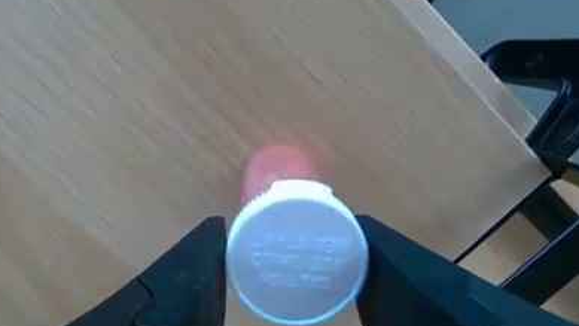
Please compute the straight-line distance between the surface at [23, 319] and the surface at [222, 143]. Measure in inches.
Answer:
3.5
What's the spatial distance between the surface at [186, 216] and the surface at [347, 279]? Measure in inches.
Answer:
2.9
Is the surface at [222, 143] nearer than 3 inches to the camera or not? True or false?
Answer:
false
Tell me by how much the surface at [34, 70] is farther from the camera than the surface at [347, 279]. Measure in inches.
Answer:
1.9
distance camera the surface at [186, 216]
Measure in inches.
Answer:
5.9
